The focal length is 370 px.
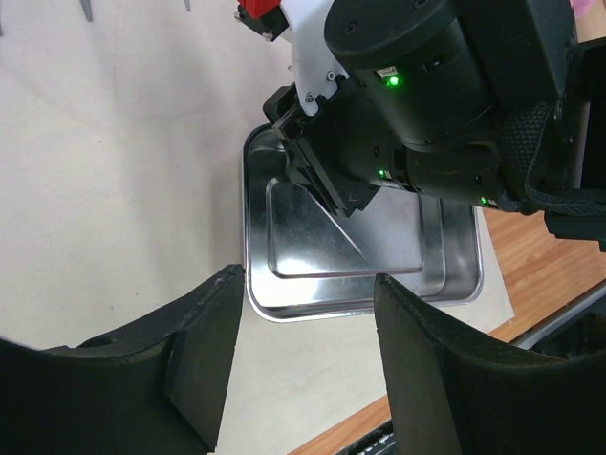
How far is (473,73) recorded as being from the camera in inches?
4.93

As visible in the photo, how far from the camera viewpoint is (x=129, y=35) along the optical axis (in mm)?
311

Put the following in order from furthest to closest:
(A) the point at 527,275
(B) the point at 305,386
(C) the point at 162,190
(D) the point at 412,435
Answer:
(A) the point at 527,275 → (B) the point at 305,386 → (C) the point at 162,190 → (D) the point at 412,435

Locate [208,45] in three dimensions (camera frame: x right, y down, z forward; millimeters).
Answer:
(-85, -164, 336)

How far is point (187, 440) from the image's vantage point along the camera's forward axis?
3.37 inches

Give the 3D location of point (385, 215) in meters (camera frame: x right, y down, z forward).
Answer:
(0.085, -0.012, 0.383)

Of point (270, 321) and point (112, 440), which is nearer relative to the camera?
point (112, 440)

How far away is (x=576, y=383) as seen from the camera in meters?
0.040

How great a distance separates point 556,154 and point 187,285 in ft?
0.855

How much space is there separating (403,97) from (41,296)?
0.900ft

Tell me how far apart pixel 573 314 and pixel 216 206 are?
470mm

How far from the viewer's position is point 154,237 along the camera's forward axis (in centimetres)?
29.8

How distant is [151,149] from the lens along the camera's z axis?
306mm

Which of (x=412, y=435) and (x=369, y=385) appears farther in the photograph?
(x=369, y=385)

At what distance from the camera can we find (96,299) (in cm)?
27.6

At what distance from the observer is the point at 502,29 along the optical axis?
0.359 ft

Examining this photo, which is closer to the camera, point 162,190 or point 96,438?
point 96,438

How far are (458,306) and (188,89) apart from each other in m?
0.347

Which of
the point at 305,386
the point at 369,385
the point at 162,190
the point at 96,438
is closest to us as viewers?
the point at 96,438

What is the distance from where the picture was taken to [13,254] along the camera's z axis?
261mm

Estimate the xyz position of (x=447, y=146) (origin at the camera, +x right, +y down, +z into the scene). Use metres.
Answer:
(0.059, -0.033, 0.150)

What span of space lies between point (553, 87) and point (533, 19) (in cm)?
2.8
